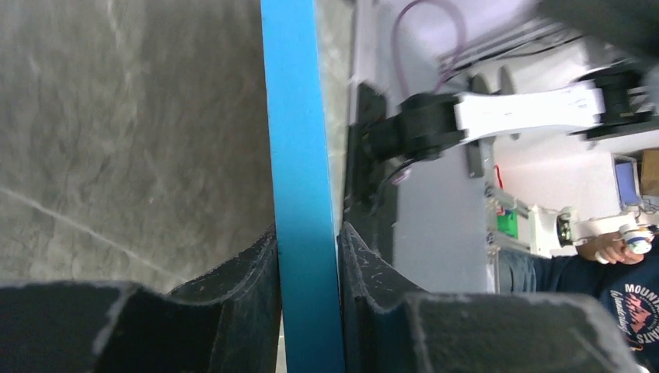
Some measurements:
camera to the surface at (267, 21) distance pls
Tell me briefly.
Around 123 millimeters.
Guess how far the surface at (538, 243) is from the lens. Tell me briefly.
980 millimeters, roughly.
Does the surface at (227, 117) sit beyond the 300 millimeters mark from the camera? (yes/no)
Yes.
Give me the range from the camera to the surface at (303, 60). Tell me briefly.
Somewhere near 121 millimeters.
